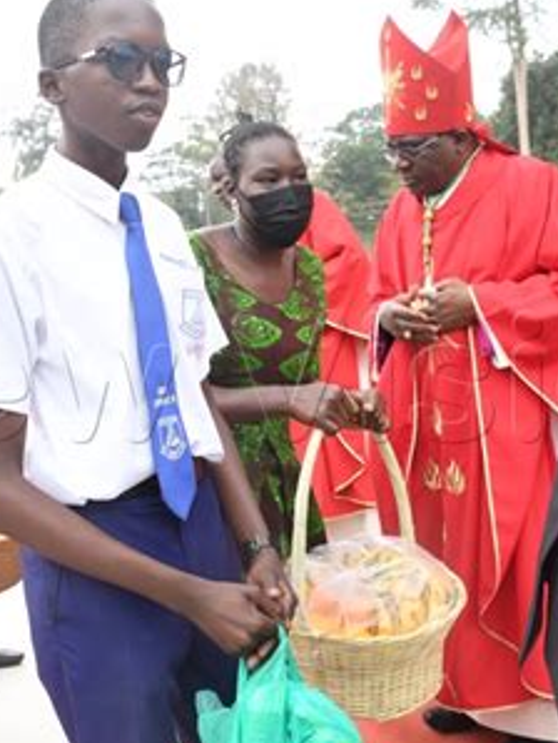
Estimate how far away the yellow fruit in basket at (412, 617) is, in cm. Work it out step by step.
Opposite edges: (412, 601), (412, 632)
Real size ≈ 6.3 cm
Apparent size = 632 - 601 = 31 px
Focal length ≈ 900 px
Distance from the camera = focal length · real size / apparent size = 900 · 6.3 / 31 = 182.9 cm
